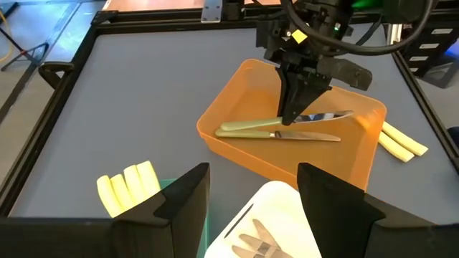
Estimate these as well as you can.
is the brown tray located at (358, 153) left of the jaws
no
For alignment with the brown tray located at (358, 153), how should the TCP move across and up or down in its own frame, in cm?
20.6 to the right and 11.5 down
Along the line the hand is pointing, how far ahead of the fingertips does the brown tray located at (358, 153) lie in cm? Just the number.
26.2
